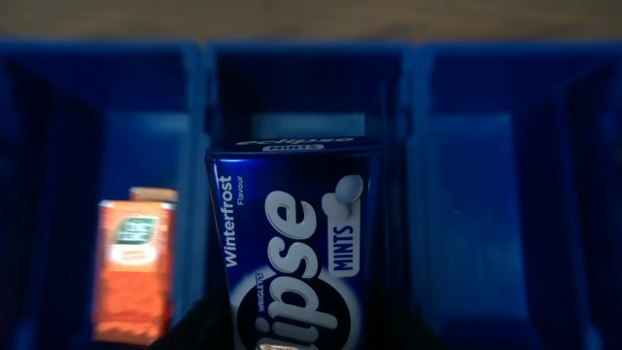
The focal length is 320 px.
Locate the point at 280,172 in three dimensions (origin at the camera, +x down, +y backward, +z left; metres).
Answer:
(-0.001, -0.069, 0.007)

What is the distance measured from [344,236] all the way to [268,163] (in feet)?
0.076

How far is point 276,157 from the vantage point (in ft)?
0.224

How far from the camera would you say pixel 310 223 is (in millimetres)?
69

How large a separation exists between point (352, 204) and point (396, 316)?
0.025m

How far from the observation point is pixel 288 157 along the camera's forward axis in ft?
0.224

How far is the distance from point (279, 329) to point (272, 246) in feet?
0.063

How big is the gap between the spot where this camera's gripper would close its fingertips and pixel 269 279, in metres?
0.030

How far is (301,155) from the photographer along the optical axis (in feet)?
0.224

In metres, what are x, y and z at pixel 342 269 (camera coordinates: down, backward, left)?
(0.021, -0.072, -0.007)

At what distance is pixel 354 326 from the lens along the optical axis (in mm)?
71

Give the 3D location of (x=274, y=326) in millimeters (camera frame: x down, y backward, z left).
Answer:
(33, -71, 8)

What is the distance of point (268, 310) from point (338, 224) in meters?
0.025

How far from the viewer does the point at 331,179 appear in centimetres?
6.9

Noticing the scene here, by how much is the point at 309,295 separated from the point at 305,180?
0.026 m

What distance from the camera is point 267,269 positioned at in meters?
0.070

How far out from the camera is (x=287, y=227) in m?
0.069

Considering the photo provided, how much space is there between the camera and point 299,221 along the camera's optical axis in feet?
0.227

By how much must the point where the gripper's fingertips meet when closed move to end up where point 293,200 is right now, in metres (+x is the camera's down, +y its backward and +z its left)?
(-0.024, 0.029, 0.004)
